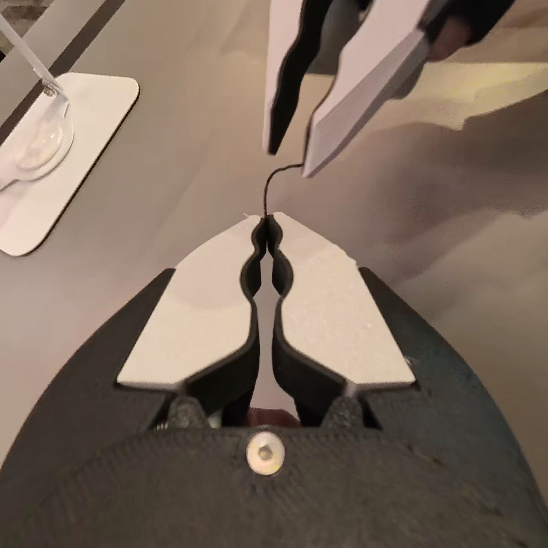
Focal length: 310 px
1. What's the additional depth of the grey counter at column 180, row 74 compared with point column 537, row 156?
12.1 centimetres.
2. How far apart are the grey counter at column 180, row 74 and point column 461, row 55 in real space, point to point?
26.5 centimetres.
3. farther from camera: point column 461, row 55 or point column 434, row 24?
Point column 461, row 55.
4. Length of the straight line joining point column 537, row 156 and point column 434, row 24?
14.7 centimetres.
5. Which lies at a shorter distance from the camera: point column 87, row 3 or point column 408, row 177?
Point column 408, row 177.
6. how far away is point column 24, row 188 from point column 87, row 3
34.5 centimetres.
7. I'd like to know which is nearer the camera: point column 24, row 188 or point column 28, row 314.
Point column 28, row 314.
